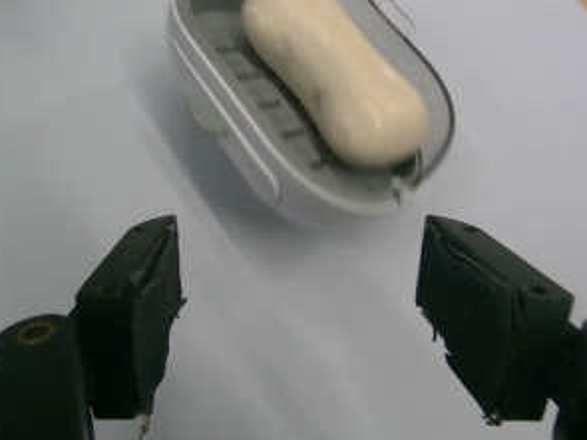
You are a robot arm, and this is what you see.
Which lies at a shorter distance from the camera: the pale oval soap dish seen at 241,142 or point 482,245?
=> point 482,245
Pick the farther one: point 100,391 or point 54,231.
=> point 54,231
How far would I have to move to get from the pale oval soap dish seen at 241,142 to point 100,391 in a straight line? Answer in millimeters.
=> 102 millimeters
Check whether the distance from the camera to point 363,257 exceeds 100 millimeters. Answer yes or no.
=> yes
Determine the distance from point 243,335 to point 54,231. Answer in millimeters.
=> 97 millimeters
